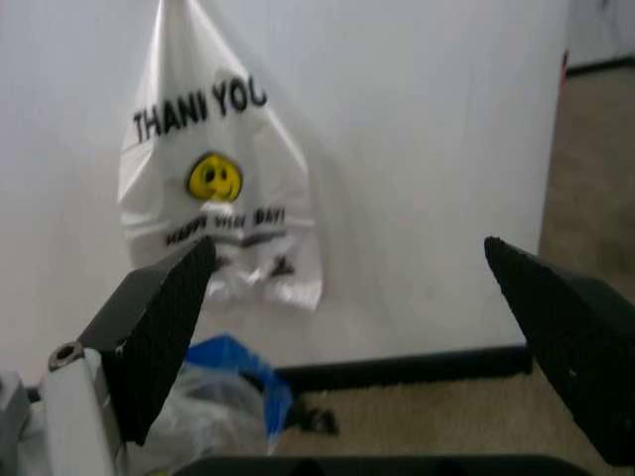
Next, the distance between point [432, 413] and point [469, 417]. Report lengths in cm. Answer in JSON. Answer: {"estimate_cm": 6.2}
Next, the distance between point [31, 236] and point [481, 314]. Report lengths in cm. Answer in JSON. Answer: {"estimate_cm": 82.8}
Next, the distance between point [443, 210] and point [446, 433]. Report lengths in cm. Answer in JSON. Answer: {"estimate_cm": 28.6}
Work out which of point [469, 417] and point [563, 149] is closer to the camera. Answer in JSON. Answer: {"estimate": "point [469, 417]"}
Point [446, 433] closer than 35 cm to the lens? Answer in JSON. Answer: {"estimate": false}
